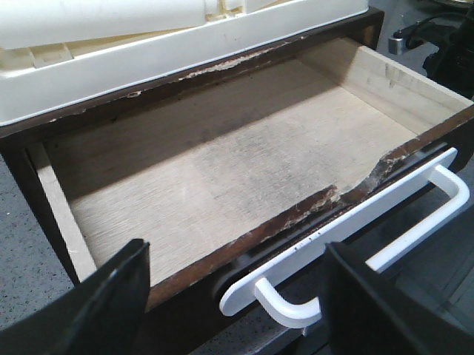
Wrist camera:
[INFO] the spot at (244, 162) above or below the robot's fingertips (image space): above
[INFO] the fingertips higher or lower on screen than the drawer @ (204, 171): lower
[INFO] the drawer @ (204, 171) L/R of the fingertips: left
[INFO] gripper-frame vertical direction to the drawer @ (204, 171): down
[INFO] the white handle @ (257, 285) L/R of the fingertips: right
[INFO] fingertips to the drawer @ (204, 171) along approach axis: 20 centimetres
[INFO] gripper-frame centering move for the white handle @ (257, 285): 1 centimetre to the right; 6 centimetres down
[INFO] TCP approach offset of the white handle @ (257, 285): 6 centimetres
